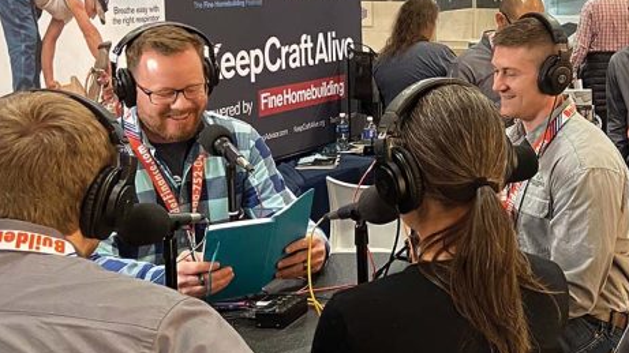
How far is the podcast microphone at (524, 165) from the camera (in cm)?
186.6
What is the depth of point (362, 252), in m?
2.13
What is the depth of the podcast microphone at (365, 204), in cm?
173.4
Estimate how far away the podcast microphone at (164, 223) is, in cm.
157.9
